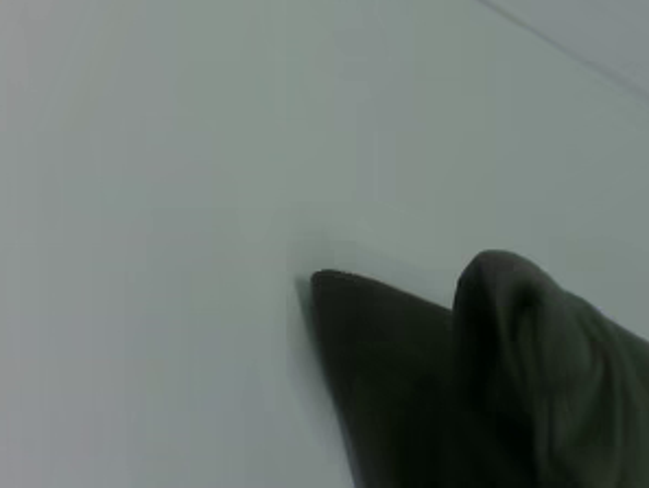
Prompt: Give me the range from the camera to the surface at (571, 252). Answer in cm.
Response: 34.0

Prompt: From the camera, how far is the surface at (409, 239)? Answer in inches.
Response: 11.6

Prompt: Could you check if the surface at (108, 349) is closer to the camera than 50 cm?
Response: Yep

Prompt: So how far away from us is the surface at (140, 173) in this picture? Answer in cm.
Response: 25.0

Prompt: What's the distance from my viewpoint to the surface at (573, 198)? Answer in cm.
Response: 35.6

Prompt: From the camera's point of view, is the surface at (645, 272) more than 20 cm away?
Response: Yep

